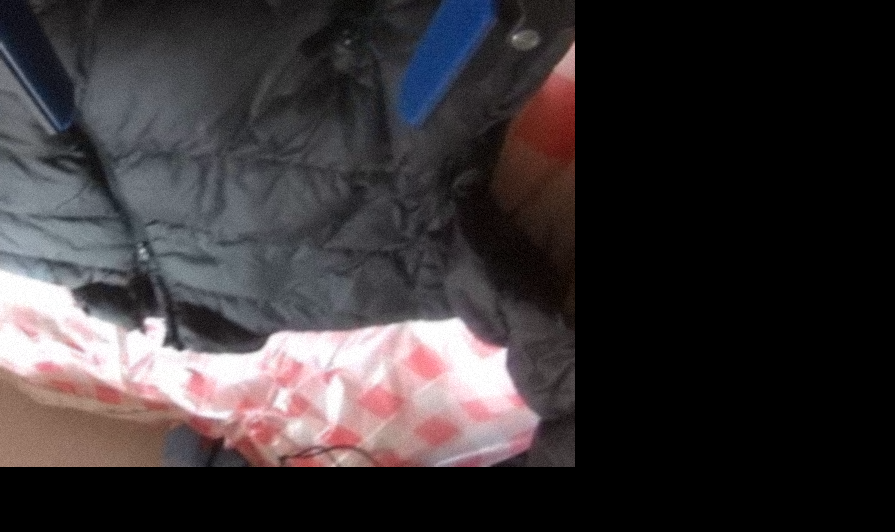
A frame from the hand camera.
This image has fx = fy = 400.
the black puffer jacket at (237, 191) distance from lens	23.7 cm.
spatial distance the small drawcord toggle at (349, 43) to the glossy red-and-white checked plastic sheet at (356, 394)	47.0 cm.
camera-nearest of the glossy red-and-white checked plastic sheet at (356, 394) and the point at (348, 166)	The point at (348, 166).
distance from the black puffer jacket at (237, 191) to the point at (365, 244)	8.6 cm.
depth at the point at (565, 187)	21.3 cm.
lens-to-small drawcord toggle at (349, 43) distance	14.3 cm.
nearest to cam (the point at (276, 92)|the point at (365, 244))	The point at (276, 92).
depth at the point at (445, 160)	19.2 cm.
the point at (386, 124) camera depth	18.1 cm.
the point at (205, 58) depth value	14.7 cm.
